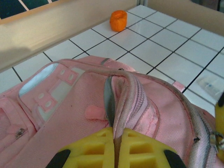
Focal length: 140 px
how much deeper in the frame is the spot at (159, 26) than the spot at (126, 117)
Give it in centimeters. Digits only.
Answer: 44.9
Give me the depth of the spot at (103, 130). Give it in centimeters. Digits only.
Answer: 8.6
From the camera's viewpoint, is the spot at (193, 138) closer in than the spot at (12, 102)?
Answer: Yes
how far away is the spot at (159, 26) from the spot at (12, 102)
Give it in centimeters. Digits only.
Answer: 53.3
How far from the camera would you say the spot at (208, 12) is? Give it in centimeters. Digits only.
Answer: 51.4
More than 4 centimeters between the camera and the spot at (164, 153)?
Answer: Yes
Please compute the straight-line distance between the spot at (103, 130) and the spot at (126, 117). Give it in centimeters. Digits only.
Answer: 1.7
